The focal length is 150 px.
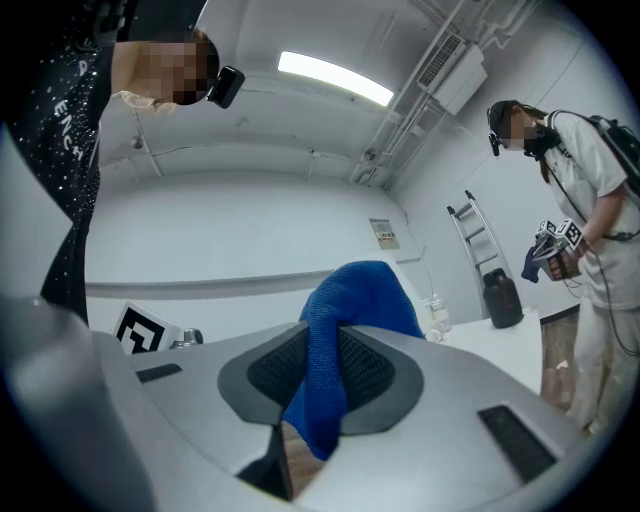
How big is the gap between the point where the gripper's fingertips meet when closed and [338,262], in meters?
1.738

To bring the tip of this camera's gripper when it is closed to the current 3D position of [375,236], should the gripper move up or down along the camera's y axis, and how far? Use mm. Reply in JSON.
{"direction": "up", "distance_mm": 275}

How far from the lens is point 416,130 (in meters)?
1.856

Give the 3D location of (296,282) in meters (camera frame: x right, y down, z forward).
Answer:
(-0.292, 0.362, 1.703)

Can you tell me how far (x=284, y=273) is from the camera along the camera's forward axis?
1576mm

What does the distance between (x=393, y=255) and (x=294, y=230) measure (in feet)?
4.923

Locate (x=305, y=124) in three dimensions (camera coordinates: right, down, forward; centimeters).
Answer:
(-23.5, -181.6, 179.1)

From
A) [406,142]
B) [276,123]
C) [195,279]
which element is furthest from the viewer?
[406,142]

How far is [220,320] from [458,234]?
319.2 cm

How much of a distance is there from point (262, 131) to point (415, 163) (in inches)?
101.71

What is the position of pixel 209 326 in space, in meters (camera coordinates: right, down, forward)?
(-1.131, 0.761, 1.223)

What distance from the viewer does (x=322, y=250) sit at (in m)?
1.834

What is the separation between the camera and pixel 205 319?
1.238 metres

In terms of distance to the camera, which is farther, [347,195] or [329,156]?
[347,195]

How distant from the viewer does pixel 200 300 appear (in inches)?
51.03

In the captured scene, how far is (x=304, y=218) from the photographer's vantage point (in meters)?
1.972

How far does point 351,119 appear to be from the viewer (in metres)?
1.802

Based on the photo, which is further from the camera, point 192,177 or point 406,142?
point 406,142

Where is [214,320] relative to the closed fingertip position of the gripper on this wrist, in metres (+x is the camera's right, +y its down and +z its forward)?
(-1.083, 0.654, 1.162)

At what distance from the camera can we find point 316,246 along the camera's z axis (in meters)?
1.838

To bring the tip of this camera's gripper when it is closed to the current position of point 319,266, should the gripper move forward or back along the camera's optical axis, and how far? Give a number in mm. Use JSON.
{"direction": "forward", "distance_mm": 1623}

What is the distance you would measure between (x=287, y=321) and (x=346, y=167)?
99.98 inches

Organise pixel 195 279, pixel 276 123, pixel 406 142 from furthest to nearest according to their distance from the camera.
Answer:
pixel 406 142 → pixel 276 123 → pixel 195 279

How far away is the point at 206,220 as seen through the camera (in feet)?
5.066

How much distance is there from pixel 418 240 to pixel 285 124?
283.0 cm

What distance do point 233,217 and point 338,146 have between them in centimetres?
195.7

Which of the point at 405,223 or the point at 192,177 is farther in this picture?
the point at 405,223
